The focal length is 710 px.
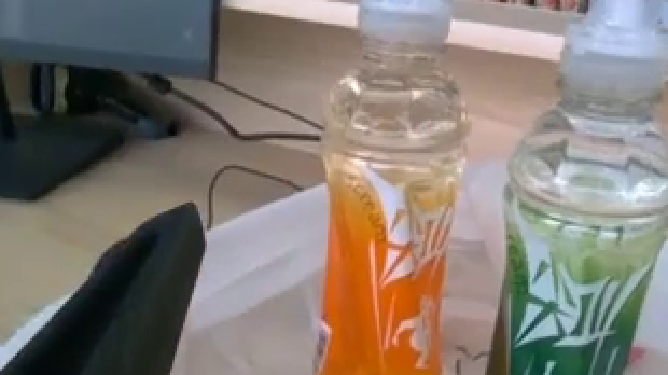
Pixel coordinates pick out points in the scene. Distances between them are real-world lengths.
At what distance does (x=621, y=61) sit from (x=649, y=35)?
13 millimetres

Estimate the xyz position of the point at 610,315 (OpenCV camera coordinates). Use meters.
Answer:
(0.110, 0.051, 0.265)

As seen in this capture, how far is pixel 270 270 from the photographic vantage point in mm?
422

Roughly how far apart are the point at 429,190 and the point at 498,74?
34.0 centimetres

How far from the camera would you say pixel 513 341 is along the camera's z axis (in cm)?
28.2

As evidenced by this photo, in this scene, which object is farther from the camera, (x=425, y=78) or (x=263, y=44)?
(x=263, y=44)

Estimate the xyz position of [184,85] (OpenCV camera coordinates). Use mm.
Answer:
(-159, -109, 806)

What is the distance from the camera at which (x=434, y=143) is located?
11.95 inches

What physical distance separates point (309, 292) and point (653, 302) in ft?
0.674

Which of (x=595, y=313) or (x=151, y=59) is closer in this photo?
(x=595, y=313)

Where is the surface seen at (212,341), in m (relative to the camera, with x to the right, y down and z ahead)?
(-0.070, 0.091, 0.420)

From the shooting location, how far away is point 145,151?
0.749m

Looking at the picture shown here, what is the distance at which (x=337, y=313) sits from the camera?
1.140 ft

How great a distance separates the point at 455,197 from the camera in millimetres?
325

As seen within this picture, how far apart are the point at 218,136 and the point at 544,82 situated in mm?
359

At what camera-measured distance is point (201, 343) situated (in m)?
0.417

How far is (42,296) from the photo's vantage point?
0.517 metres

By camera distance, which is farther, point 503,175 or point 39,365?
point 503,175

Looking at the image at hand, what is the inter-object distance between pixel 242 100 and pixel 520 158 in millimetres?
542

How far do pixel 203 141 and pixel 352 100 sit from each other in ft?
1.610

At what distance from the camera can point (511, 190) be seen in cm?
26.6

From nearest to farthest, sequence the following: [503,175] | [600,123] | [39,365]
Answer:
[39,365], [600,123], [503,175]

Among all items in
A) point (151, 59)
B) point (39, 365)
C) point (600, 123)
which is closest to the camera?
point (39, 365)
